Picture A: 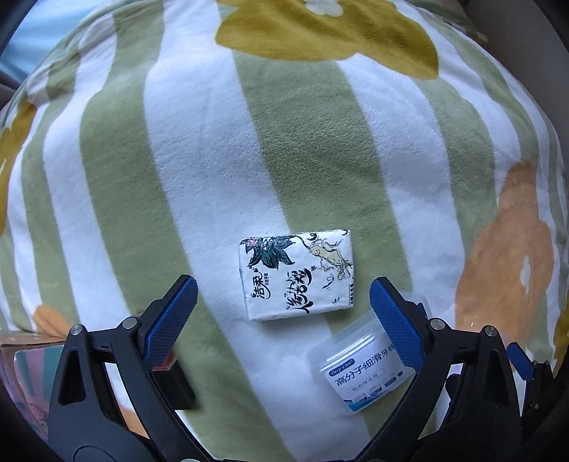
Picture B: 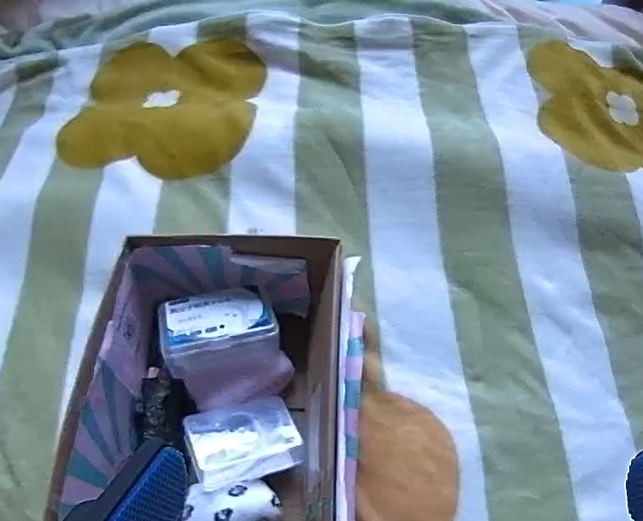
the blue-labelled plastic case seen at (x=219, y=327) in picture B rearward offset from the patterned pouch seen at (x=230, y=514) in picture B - 71 mm
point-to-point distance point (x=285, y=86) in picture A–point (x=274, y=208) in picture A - 94 mm
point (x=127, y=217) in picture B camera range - 532 mm
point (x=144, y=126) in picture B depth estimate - 599 mm
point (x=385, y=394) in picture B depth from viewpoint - 419 mm
